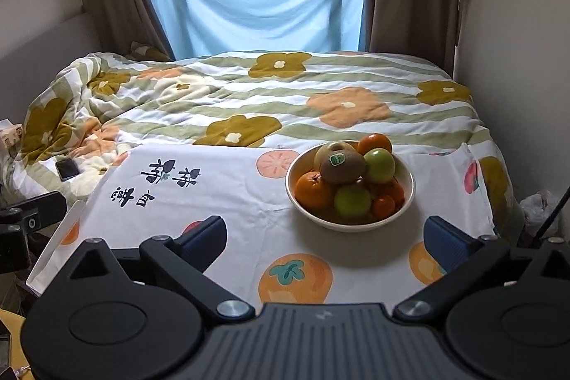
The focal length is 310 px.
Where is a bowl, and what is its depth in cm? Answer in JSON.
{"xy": [331, 219], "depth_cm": 42.8}
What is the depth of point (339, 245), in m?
0.41
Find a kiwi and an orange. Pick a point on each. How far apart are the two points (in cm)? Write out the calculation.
Kiwi: pixel (342, 166), depth ≈ 41.7 cm
Orange: pixel (312, 192), depth ≈ 42.5 cm
Offset across the image ≈ 5.5 cm
Depth offset = 42.5 - 41.7 = 0.8 cm
Distance = √(offset across the image² + depth offset²) = √(5.5² + 0.8²) = 5.6 cm
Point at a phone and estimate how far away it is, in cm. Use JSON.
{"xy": [66, 166], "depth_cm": 80.3}
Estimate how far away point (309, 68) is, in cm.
132.1
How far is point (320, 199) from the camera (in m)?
0.42
